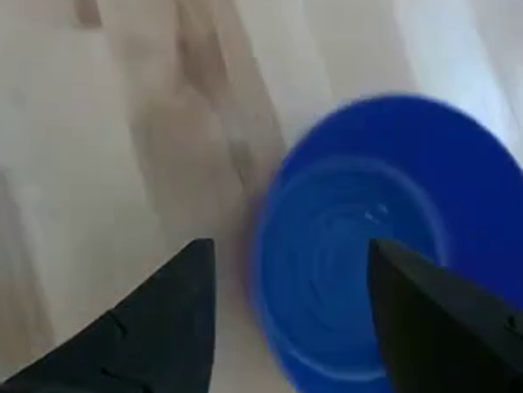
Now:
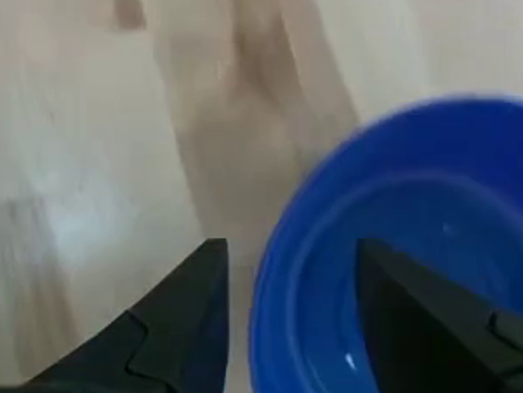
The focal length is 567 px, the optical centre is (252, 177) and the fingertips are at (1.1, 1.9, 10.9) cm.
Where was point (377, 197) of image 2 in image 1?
[321, 177]
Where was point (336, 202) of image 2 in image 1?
[289, 182]
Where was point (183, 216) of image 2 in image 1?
[135, 190]
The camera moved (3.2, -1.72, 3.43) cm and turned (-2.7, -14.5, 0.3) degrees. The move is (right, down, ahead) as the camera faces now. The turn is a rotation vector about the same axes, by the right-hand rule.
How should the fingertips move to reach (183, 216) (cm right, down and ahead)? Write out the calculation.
Same point in image 1: (135, 190)
Lens distortion: small
Without the rotation = (135, 190) rotated by (2.7, 14.5, -0.3) degrees = (280, 163)
Disparity in x = 280 - 183 = 97 px
Pixels from centre = 280 - 252 = 28 px
Depth = (focal length × move right - pixels from centre × move ahead) / disparity = (567 × 3.2 - 28 × 3.43) / 97 = (1814.4 - 96.04) / 97 = 1718.36 / 97 = 17.7 cm
Right of the camera = (x - centre x) × depth / focal length = (183 - 252) × 17.7 / 567 = -2.2 cm
Down from the camera = (y - centre y) × depth / focal length = (216 - 177) × 17.7 / 567 = 1.2 cm
Offset = (right, down, depth) - fingertips = (-2.2, 1.2, 17.7) - (1.1, 1.9, 10.9) = (-3.3, -0.7, 6.8) cm
Would closing now pinch that exact spot? no
